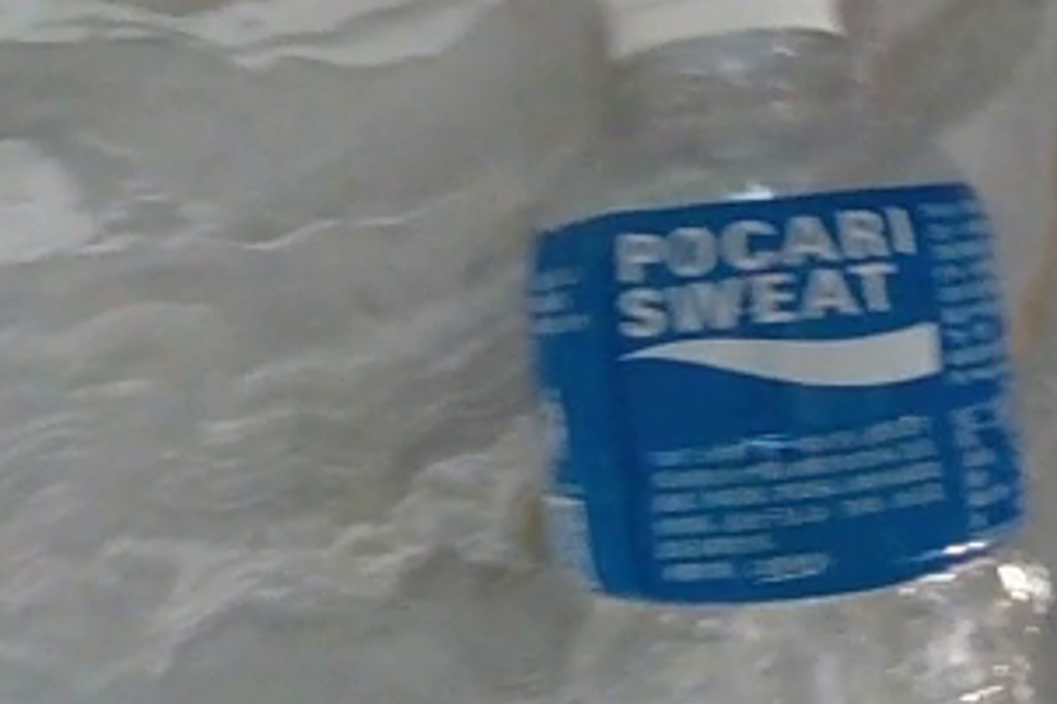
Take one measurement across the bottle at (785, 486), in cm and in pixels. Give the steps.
True size ≈ 5.8 cm
Endpoints: (551, 514), (1017, 459)
Size in the image = √((1017 − 551)² + (514 − 459)²) = 469 px
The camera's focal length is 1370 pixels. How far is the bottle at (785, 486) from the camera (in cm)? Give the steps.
Depth = focal length × true size ÷ size in the image = 1370 × 5.8 ÷ 469 = 16.9 cm
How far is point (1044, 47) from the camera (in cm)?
22.5
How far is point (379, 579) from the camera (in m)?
0.215
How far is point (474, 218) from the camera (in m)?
0.218
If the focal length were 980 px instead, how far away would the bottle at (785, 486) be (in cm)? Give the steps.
Depth = focal length × true size ÷ size in the image = 980 × 5.8 ÷ 469 = 12.1 cm
